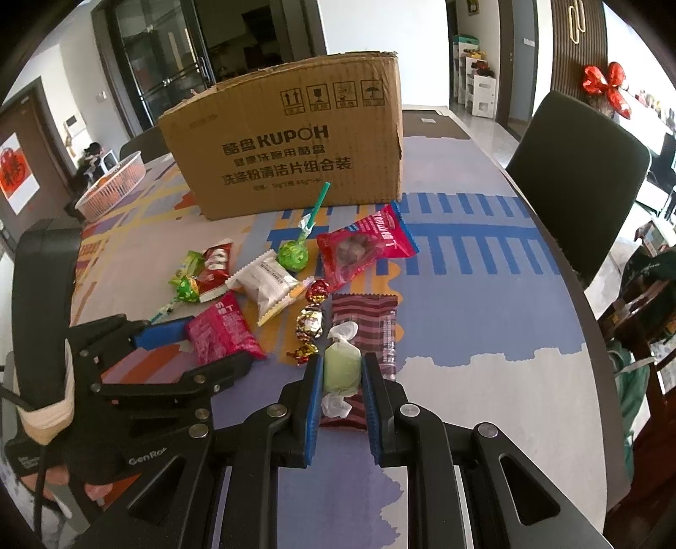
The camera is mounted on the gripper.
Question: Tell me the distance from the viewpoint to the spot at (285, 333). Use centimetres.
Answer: around 18.4 centimetres

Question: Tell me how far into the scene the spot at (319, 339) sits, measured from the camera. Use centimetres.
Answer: around 17.6 centimetres

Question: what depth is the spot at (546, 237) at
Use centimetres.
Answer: around 20.2 centimetres

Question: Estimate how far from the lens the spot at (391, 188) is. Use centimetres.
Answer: around 23.8 centimetres

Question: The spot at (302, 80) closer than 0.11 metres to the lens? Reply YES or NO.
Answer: NO

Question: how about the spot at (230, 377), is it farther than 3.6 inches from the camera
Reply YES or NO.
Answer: YES

